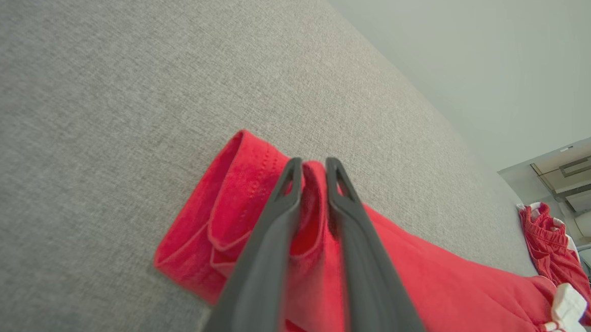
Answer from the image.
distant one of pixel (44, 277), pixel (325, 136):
pixel (325, 136)
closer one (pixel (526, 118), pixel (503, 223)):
pixel (503, 223)
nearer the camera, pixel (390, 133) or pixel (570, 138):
pixel (390, 133)
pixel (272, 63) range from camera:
17.4 centimetres
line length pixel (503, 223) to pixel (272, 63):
37.6 centimetres
